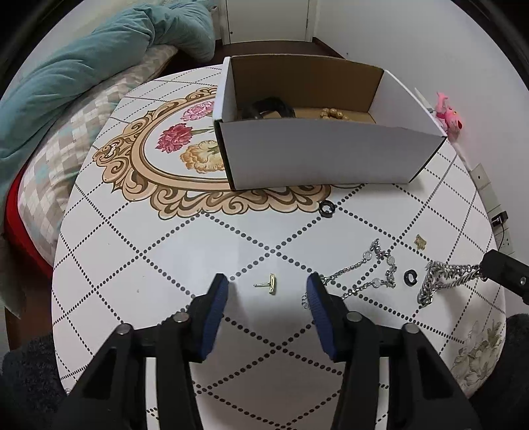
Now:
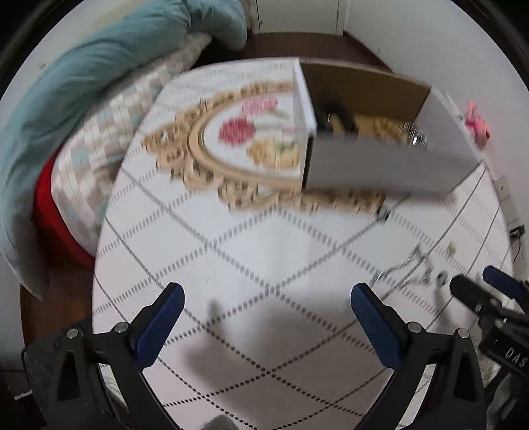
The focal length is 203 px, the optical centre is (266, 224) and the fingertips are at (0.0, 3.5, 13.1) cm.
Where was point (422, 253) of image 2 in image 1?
[382, 250]
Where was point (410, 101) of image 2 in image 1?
[361, 87]
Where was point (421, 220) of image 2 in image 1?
[377, 213]
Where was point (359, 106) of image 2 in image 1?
[303, 99]
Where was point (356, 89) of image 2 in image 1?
[296, 79]
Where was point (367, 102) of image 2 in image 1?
[312, 93]
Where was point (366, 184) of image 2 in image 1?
[303, 176]
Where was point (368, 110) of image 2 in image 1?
[314, 102]
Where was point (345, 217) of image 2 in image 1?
[281, 217]
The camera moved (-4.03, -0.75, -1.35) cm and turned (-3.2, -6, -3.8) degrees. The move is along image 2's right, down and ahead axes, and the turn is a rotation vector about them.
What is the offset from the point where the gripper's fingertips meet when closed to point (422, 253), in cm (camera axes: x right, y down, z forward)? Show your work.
Same point in image 1: (382, 250)
Lens distortion: too large to triangulate
Depth by eye ≈ 14.7 cm
Right of the camera ≈ 14.6 cm
Down from the camera ≈ 2.7 cm
Offset = (right, down, depth) - fingertips = (14.6, 2.7, 14.7) - (0.0, 3.5, 13.1) = (14.6, -0.8, 1.6) cm
If I closed now, would that point be between the fingertips? no
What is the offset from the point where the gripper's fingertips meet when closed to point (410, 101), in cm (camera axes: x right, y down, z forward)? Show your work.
Same point in image 1: (361, 87)
Lens distortion: too large to triangulate
Depth by eye ≈ 17.1 cm
Right of the camera ≈ 18.0 cm
Down from the camera ≈ -15.4 cm
Offset = (right, down, depth) - fingertips = (18.0, -15.4, 17.1) - (0.0, 3.5, 13.1) = (18.0, -18.9, 4.0) cm
If I closed now, would that point be between the fingertips? no
